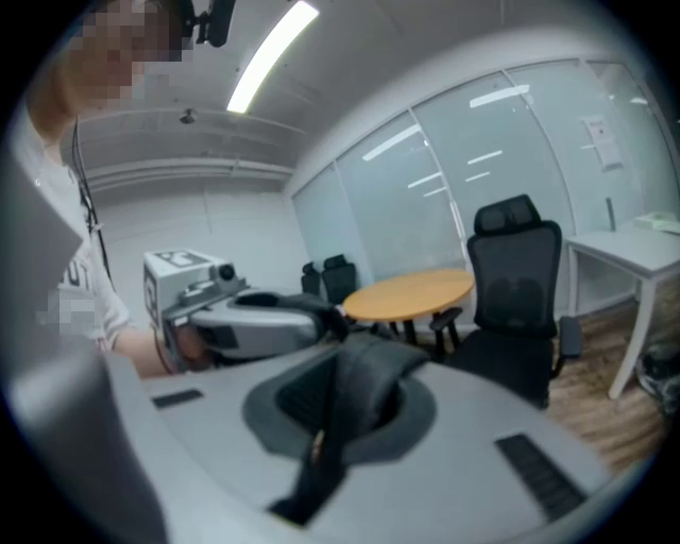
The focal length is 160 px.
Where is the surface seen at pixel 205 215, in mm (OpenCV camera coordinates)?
(-1906, -744, 1782)

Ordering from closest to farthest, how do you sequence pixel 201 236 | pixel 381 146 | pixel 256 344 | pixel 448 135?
pixel 256 344
pixel 448 135
pixel 381 146
pixel 201 236

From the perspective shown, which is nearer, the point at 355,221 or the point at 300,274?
the point at 355,221

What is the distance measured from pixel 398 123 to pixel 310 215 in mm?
1676

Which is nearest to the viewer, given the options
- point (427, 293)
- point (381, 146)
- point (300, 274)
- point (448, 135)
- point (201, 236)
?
point (427, 293)

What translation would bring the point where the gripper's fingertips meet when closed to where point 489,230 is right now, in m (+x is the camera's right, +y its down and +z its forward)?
(0.780, -0.255, 0.550)

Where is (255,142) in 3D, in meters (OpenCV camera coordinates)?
(-1.575, -2.286, 2.268)

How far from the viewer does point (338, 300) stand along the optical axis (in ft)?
6.764

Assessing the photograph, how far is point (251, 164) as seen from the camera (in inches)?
71.21

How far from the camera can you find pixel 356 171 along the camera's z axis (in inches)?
67.60

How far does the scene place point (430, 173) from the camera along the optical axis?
1.240 metres

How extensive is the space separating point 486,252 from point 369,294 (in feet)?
2.850

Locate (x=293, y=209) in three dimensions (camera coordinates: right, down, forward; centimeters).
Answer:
(-83.2, -100.9, 261.2)

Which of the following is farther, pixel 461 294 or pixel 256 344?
pixel 461 294

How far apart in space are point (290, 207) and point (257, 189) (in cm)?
64.2

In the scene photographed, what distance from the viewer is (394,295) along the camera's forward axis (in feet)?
3.477

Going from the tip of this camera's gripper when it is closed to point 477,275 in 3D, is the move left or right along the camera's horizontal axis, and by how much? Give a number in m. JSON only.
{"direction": "right", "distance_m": 0.775}

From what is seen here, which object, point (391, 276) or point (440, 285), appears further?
point (391, 276)

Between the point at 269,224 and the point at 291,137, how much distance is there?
5.276ft

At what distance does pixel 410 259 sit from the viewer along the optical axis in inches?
61.48

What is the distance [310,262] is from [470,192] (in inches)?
86.56

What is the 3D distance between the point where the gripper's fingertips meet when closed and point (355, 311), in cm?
90.5

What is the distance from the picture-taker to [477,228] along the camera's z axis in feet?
2.242

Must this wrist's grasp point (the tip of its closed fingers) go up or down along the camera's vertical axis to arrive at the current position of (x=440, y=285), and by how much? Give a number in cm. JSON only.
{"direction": "down", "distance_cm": 5.6}

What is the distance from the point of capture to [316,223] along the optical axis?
2.343 m

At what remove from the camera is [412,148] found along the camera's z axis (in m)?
1.270

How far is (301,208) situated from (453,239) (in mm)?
2194
